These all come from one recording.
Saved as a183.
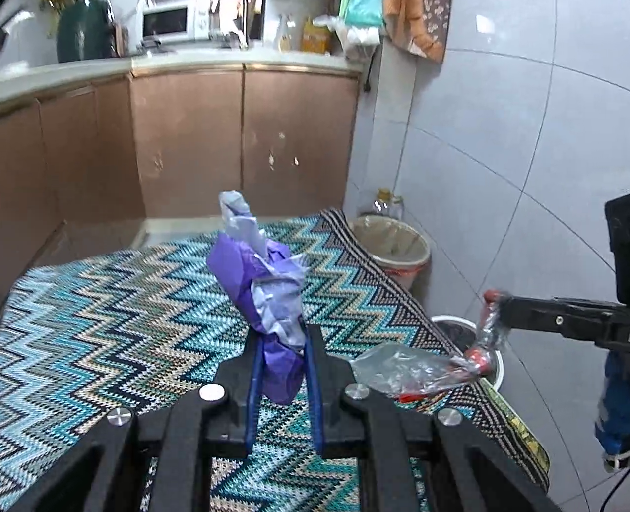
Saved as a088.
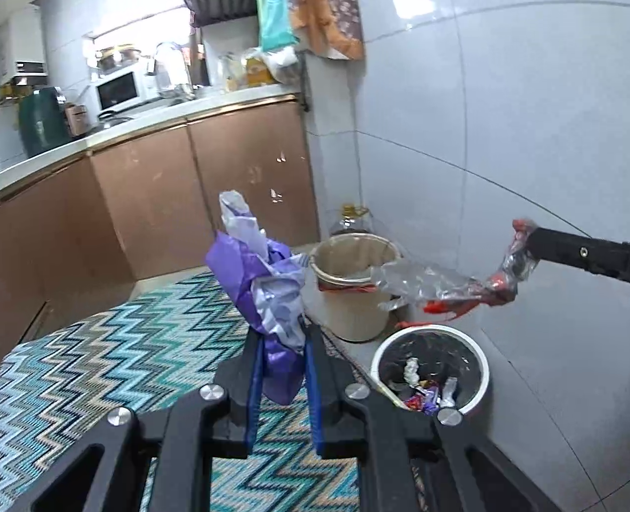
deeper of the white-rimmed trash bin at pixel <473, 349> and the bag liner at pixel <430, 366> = The bag liner
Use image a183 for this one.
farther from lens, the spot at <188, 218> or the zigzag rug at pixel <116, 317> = The spot at <188, 218>
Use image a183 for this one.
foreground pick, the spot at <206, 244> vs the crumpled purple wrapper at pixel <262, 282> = The crumpled purple wrapper at pixel <262, 282>
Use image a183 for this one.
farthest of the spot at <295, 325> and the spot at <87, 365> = The spot at <87, 365>
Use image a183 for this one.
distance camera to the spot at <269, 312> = 11 cm
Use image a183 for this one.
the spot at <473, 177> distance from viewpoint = 72 cm
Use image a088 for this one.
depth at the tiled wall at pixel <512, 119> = 36 cm
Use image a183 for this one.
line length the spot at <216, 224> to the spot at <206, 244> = 91 cm
